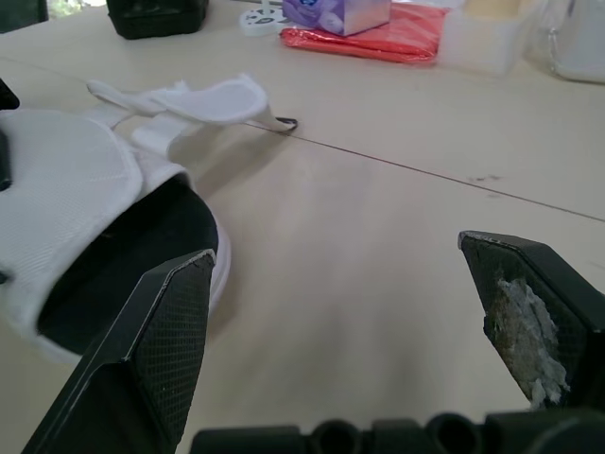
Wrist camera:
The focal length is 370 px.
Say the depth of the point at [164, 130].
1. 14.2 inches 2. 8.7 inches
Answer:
2
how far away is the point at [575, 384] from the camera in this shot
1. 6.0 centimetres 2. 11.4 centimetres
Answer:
1
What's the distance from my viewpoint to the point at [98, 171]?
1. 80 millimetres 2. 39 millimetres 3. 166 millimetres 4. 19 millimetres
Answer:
3
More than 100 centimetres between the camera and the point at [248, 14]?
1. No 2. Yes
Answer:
1
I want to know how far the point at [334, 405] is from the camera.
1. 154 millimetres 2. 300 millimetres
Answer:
1
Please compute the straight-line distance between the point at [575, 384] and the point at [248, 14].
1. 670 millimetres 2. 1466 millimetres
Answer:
1
